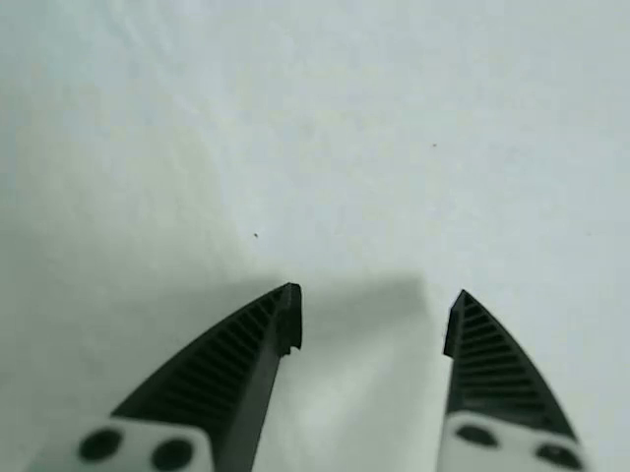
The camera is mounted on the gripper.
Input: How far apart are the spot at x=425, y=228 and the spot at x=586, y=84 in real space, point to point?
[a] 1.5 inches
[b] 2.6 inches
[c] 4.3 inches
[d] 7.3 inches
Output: [b] 2.6 inches
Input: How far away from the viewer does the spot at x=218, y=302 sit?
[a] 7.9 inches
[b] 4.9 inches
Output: [b] 4.9 inches
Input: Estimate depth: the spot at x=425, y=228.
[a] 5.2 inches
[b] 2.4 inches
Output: [a] 5.2 inches
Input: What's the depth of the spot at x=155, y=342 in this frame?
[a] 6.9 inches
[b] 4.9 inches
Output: [b] 4.9 inches
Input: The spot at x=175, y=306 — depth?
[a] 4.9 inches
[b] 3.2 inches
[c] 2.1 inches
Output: [a] 4.9 inches
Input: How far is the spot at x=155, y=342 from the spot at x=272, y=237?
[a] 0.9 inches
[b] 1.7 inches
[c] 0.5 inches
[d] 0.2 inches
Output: [b] 1.7 inches
